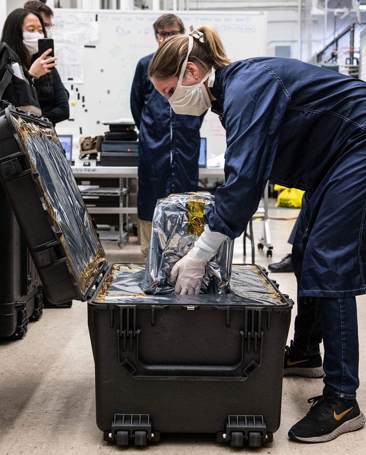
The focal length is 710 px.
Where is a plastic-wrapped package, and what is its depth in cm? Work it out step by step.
Position in the image: (180, 241)
Opposite edges: (175, 194), (200, 293)
Size in pixels = √((200 − 175)² + (293 − 194)²) = 102 px
Actual size ≈ 35.0 cm
Distance = focal length × actual size / size in pixels = 710 × 35.0 / 102 = 243.6 cm
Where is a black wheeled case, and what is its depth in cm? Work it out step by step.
Position in the image: (188, 358)
Opposite edges: (94, 357), (282, 360)
Size in pixels = √((282 − 94)² + (360 − 357)²) = 188 px
Actual size ≈ 59.6 cm
Distance = focal length × actual size / size in pixels = 710 × 59.6 / 188 = 225.1 cm
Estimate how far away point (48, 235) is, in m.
2.195
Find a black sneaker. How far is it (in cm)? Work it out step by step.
Position in the image: (327, 418)
Opposite edges: (288, 434), (358, 406)
Size in pixels = √((358 − 288)² + (434 − 406)²) = 75 px
Actual size ≈ 24.8 cm
Distance = focal length × actual size / size in pixels = 710 × 24.8 / 75 = 234.8 cm
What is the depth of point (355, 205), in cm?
227.8
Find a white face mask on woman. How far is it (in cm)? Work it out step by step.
Position in the image: (194, 92)
Opposite edges: (189, 114), (196, 31)
Size in pixels = √((196 − 189)² + (114 − 31)²) = 83 px
Actual size ≈ 29.2 cm
Distance = focal length × actual size / size in pixels = 710 × 29.2 / 83 = 249.8 cm
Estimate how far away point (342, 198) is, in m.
2.285
